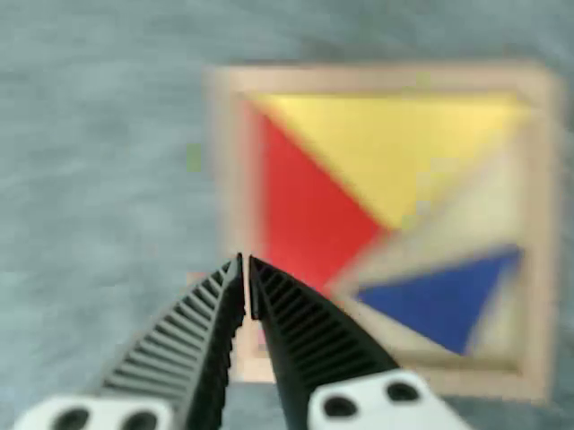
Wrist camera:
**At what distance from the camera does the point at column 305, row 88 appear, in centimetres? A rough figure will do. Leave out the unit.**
15

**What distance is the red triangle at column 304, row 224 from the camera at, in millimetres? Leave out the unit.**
155

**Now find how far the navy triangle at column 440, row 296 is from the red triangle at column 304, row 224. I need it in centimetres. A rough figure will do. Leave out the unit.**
6

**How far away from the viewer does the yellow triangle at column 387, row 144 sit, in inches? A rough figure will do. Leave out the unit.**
6

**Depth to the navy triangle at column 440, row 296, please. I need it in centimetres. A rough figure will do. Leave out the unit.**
16

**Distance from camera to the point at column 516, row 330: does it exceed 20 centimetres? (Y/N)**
N

